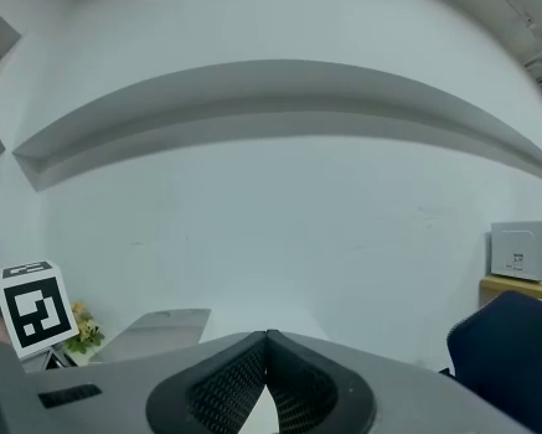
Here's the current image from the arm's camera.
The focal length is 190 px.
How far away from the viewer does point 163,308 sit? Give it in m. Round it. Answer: Roughly 0.48 metres.
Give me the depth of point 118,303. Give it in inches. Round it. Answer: Roughly 18 inches.
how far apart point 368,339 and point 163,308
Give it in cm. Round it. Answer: Roughly 68 centimetres.
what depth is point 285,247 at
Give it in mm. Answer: Roughly 529 millimetres.
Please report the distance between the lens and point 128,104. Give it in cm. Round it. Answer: Roughly 46 centimetres.
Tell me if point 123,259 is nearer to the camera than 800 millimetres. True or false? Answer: True.
